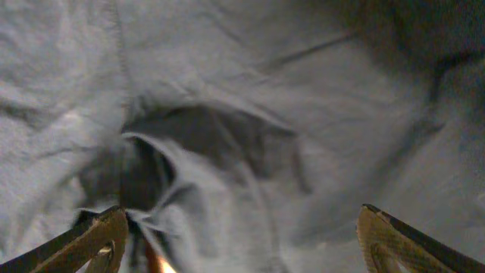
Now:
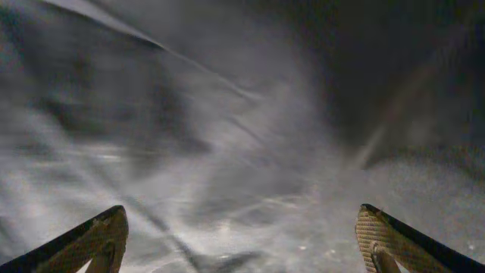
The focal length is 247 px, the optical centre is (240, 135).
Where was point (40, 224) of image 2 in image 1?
hidden
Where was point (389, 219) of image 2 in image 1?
on the gripper
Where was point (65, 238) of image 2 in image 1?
on the gripper
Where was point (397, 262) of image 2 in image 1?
on the gripper
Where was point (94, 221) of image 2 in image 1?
on the gripper
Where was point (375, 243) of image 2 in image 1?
on the gripper
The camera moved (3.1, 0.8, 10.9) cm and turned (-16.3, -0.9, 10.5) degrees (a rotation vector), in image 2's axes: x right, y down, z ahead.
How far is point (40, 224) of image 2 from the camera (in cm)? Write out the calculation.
Same point in image 1: hidden, so can't triangulate
Depth by eye ≈ 18.0 cm
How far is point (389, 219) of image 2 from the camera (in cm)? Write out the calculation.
Same point in image 1: it moves with the camera, so can't triangulate
Depth by eye ≈ 7.9 cm
